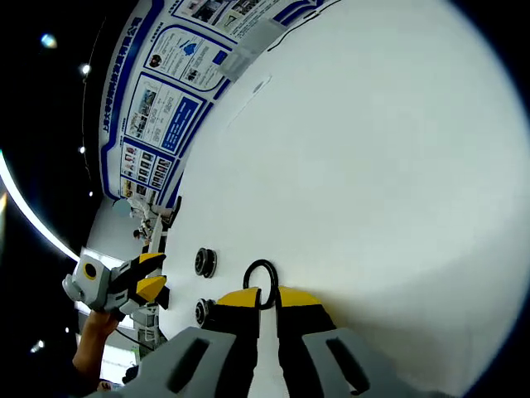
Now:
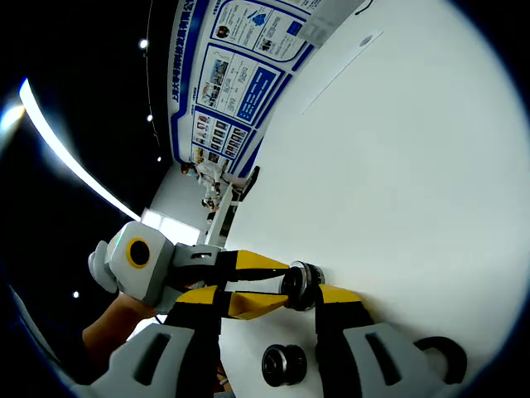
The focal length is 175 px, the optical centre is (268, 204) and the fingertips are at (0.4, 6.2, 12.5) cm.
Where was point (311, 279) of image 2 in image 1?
[207, 257]
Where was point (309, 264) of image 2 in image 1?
[208, 249]
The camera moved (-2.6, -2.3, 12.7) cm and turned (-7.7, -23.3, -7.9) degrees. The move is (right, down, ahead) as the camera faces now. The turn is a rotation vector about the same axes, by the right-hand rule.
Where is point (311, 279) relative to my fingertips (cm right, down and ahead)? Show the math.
Same point in image 1: (207, 257)
Lens distortion: small
With the camera's turn undone = (207, 257) rotated by (7.7, 23.3, 7.9) degrees = (276, 226)
Parallax in y = 226 − 279 = -53 px
Pixels from centre = 226 − 204 = 22 px
Depth = (focal length × move down − pixels from centre × move ahead) / parallax = (175 × (-2.3) − 22 × 12.7) / (-53) = (-402.5 − 279.4) / (-53) = -681.9 / (-53) = 12.9 cm
Right of the camera ≈ 3.4 cm
Down from the camera ≈ 5.9 cm
Offset = (right, down, depth) − fingertips = (3.4, 5.9, 12.9) − (0.4, 6.2, 12.5) = (3.0, -0.3, 0.4) cm
Between the fingers? maybe
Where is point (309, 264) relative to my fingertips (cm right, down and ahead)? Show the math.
Same point in image 1: (208, 249)
Lens distortion: small
With the camera's turn undone = (208, 249) rotated by (7.7, 23.3, 7.9) degrees = (278, 219)
Parallax in y = 219 − 264 = -45 px
Pixels from centre = 219 − 204 = 15 px
Depth = (focal length × move down − pixels from centre × move ahead) / parallax = (175 × (-2.3) − 15 × 12.7) / (-45) = (-402.5 − 190.5) / (-45) = -593 / (-45) = 13.2 cm
Right of the camera ≈ 3.3 cm
Down from the camera ≈ 4.8 cm
Offset = (right, down, depth) − fingertips = (3.3, 4.8, 13.2) − (0.4, 6.2, 12.5) = (2.9, -1.4, 0.7) cm
Between the fingers? maybe
